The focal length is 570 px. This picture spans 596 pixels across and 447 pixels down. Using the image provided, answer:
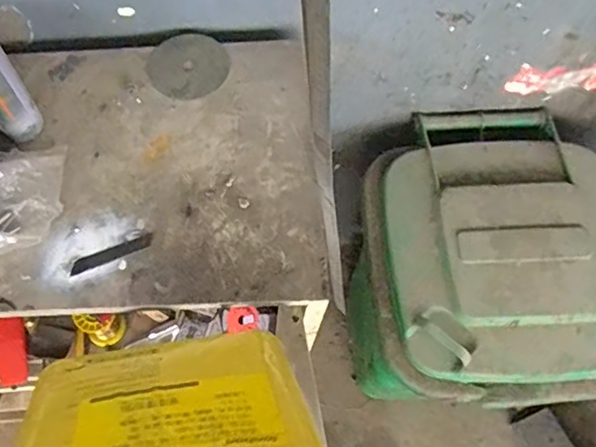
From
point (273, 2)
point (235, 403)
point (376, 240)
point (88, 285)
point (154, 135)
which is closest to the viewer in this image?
point (235, 403)

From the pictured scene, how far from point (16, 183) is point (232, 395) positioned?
51.5 centimetres

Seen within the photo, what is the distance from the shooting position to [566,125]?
1.110 metres

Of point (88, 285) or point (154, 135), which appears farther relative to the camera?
point (154, 135)

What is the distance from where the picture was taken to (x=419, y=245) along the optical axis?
865 mm

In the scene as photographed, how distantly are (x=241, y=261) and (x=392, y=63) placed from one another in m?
0.434

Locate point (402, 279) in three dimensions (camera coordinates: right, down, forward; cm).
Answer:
(15.0, 8.2, 85.1)

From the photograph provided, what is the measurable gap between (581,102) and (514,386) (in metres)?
0.502

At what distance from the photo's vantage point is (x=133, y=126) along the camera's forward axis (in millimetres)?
686

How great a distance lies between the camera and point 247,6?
78.5 centimetres

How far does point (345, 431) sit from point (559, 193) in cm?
69.3

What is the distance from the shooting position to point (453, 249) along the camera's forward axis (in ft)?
2.822

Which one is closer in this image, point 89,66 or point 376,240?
point 89,66

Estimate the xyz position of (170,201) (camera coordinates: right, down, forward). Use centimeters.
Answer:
(-14.9, -2.6, 64.4)

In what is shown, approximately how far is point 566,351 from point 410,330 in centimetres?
20.5

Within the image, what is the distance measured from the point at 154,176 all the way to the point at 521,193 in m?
0.567

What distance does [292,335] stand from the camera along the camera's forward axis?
61.5 centimetres

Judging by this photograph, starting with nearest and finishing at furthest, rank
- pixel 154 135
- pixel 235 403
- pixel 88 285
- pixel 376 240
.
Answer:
pixel 235 403, pixel 88 285, pixel 154 135, pixel 376 240

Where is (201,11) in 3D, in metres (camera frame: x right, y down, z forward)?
(-0.133, -0.287, 0.767)

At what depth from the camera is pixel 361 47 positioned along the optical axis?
83.1cm

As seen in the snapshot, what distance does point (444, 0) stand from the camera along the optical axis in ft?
2.578

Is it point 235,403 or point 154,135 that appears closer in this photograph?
point 235,403

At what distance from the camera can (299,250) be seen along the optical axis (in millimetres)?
624
